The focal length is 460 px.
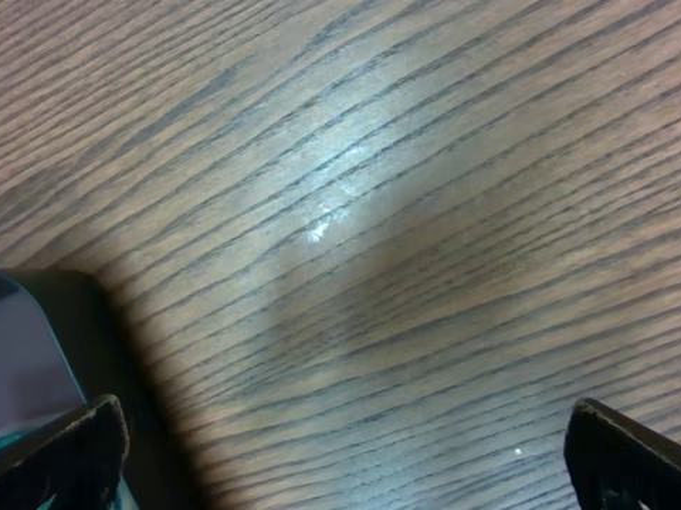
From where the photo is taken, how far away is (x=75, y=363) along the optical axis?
0.525 ft

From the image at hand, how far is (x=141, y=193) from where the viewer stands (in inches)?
7.40

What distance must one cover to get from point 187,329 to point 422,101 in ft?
0.431

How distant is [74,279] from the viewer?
0.183m

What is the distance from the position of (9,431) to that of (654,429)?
0.271m

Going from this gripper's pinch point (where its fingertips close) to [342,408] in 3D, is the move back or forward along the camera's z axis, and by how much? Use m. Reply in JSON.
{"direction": "forward", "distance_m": 0.095}

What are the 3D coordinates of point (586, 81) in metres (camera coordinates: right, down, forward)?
(0.090, -0.063, 0.165)

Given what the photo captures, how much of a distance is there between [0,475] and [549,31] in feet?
0.637

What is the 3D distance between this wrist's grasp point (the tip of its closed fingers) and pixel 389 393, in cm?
9.7

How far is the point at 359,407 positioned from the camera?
18.9 cm

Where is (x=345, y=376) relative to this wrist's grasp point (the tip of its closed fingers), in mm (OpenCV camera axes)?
(2, 15, 93)

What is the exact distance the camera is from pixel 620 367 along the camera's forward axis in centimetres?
17.7

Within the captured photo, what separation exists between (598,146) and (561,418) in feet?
0.349

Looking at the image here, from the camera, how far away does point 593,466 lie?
3.34 inches

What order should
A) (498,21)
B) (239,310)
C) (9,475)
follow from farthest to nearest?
(239,310) → (498,21) → (9,475)

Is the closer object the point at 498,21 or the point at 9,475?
the point at 9,475

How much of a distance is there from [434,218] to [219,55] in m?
0.105

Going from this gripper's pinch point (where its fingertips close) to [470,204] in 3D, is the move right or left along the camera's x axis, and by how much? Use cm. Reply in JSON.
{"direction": "right", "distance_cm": 4.9}

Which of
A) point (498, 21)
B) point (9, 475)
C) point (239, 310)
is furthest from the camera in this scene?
point (239, 310)

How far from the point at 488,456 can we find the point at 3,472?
0.561 ft

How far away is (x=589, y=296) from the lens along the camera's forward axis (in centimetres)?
17.4

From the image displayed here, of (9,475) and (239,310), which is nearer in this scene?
(9,475)

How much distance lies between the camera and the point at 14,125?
190 mm

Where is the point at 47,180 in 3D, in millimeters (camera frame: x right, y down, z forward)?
(-122, -31, 191)

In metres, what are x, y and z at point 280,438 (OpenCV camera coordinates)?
(-0.025, 0.078, 0.195)

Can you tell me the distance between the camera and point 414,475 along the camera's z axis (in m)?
0.190

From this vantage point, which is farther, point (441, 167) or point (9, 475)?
point (441, 167)
